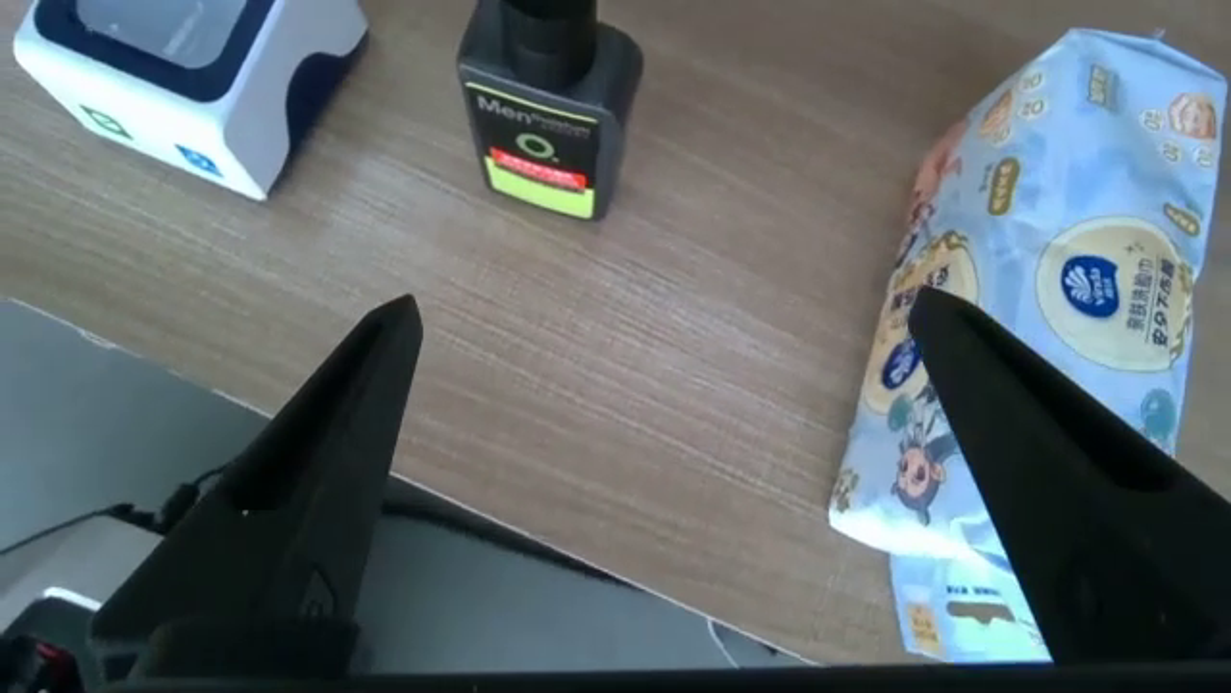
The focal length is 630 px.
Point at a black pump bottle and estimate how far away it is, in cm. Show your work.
Position in the image: (545, 126)
Edge pixels: (457, 79), (628, 119)
Size in pixels = √((628 − 457)² + (119 − 79)²) = 176 px
Real size ≈ 6.5 cm
Depth = focal length × real size ÷ size in pixels = 630 × 6.5 ÷ 176 = 23.3 cm
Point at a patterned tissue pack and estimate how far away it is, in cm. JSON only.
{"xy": [1049, 330], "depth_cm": 22.5}
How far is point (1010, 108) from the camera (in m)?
0.263
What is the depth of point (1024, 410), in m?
0.088
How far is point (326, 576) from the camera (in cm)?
7.9
